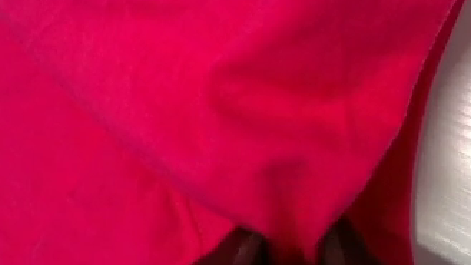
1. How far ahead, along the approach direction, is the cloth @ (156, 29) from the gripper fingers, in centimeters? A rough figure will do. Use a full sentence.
Depth-wise, along the approach, the cloth @ (156, 29) lies in front of the fingers by 4 centimeters.
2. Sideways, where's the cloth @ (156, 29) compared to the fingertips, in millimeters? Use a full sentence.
The off-center distance of the cloth @ (156, 29) from the gripper centerline is 40 millimeters to the left.
